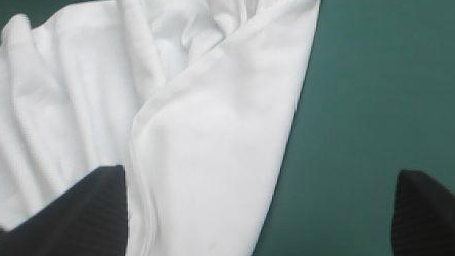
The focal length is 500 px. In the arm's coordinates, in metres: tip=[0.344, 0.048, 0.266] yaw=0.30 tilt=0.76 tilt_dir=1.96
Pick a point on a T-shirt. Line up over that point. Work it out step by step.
T-shirt: pixel (206, 105)
Spot straight below the gripper: (279, 250)
Gap right in the image: about -0.043 m
Gap up in the image: about 0.080 m
Image right, in the arm's axes = (cos(yaw), sin(yaw)) = (cos(0.30), sin(0.30)) = (0.955, 0.296)
Image up, in the arm's axes = (-sin(yaw), cos(yaw)) = (-0.296, 0.955)
Move = gap right * image right + gap up * image up = -0.043 * (0.955, 0.296) + 0.080 * (-0.296, 0.955) = (-0.065, 0.064) m
Goal = tip + move = (0.344, 0.048) + (-0.065, 0.064) = (0.279, 0.112) m
Distance to move = sqrt((-0.065)^2 + 0.064^2) = 0.091 m
Lined up before the move (within 0.02 m)? 0.091 >= 0.02, so no
